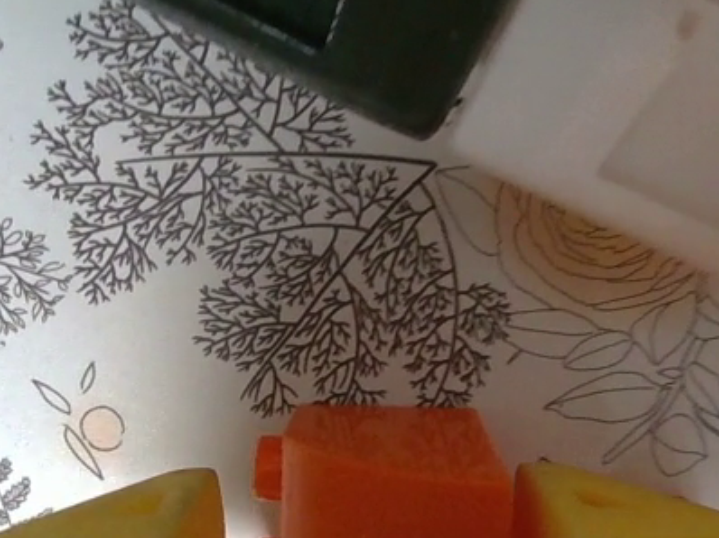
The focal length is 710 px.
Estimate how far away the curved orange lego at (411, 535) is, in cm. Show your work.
Actual size ≈ 2.9 cm
Edge pixels: (282, 535), (508, 535)
Apparent size = 508 − 282 = 226 px
Distance = focal length × actual size ÷ apparent size = 710 × 2.9 ÷ 226 = 9.1 cm
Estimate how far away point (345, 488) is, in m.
0.087
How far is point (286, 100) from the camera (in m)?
0.111
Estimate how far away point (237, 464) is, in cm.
11.3
